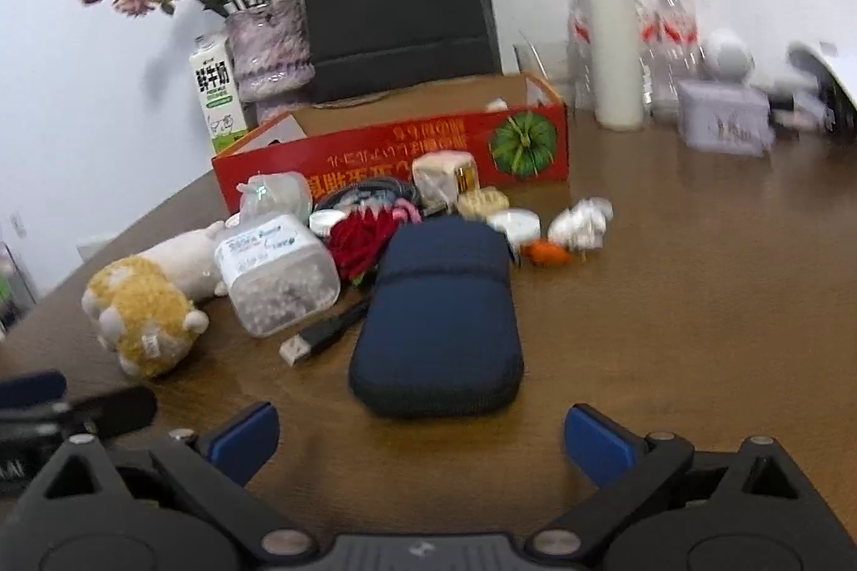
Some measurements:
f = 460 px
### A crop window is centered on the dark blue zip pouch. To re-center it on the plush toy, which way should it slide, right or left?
Left.

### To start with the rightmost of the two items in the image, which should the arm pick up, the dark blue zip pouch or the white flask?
The white flask.

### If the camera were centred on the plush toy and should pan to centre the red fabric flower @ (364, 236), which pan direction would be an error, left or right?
Left.

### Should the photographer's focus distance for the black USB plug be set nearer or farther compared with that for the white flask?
Nearer.

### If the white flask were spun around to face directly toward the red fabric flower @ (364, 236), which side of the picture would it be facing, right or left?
Left.

